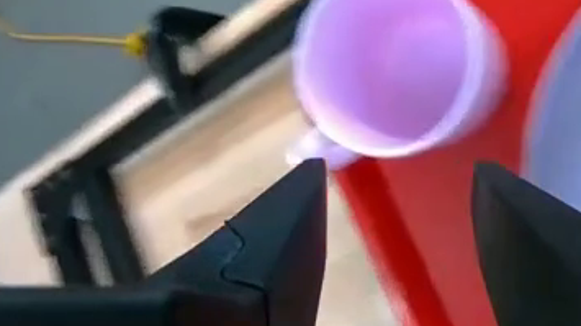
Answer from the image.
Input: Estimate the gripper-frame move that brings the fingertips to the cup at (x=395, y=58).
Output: 1.0 cm right / 3.0 cm down / 20.4 cm forward
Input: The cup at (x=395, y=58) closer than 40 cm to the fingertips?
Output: yes
